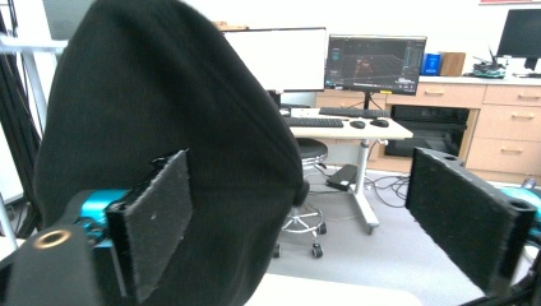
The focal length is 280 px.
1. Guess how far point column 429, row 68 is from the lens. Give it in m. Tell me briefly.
Point column 429, row 68 sits 2.295 metres from the camera.
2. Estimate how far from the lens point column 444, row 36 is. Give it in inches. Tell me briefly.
In this image, the depth of point column 444, row 36 is roughly 99.6 inches.
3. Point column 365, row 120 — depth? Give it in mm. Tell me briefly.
The distance between the lens and point column 365, row 120 is 1654 millimetres.
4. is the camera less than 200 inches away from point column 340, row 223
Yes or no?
yes
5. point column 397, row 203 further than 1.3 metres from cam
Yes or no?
yes
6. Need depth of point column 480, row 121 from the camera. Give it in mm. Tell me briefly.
In camera coordinates, point column 480, row 121 has a depth of 2230 millimetres.
